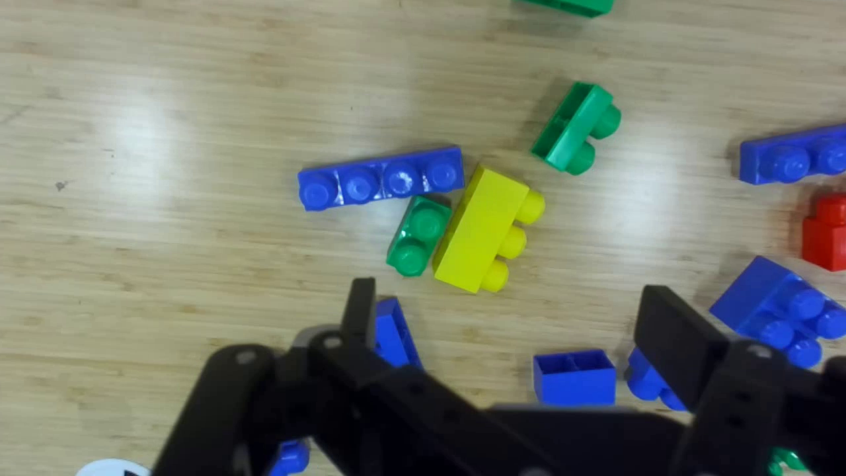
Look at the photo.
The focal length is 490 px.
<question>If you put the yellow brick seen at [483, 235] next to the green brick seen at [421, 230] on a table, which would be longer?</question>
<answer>the yellow brick</answer>
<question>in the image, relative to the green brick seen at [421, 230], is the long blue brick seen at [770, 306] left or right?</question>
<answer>right</answer>
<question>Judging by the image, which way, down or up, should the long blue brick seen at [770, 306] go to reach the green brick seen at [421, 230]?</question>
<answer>up</answer>
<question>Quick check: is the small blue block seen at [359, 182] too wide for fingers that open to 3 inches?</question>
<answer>no</answer>
